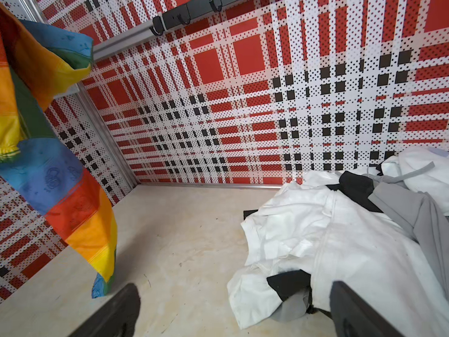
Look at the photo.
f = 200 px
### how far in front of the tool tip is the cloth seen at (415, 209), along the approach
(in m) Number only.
0.177

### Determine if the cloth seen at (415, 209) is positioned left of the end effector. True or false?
False.

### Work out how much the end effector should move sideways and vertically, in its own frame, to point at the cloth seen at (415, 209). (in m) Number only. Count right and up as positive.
[0.259, -0.080]

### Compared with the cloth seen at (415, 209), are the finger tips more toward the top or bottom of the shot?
Bottom.

